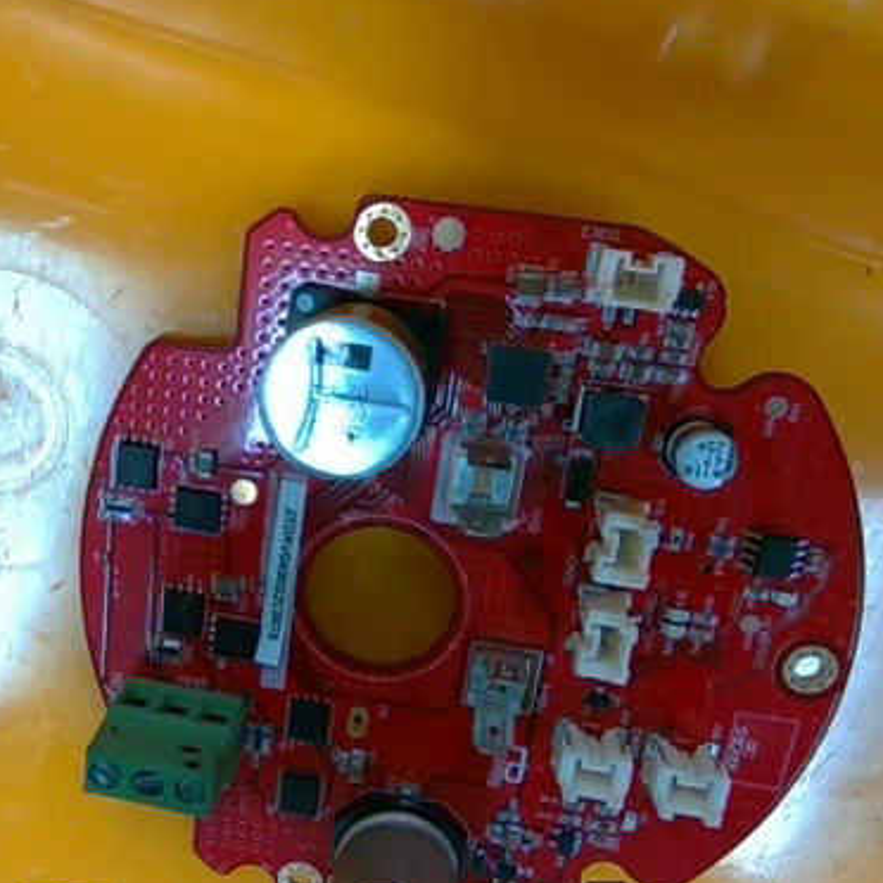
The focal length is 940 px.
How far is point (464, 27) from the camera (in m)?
0.10
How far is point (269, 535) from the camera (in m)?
0.11
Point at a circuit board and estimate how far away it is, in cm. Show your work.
Pixel: (649, 611)
Endpoints: (87, 511), (859, 591)
Size in the image = √((859 − 87)² + (591 − 511)²) = 776 px
Real size ≈ 8.9 cm
Depth = focal length × real size ÷ size in the image = 940 × 8.9 ÷ 776 = 10.8 cm
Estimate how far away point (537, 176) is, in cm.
10.5
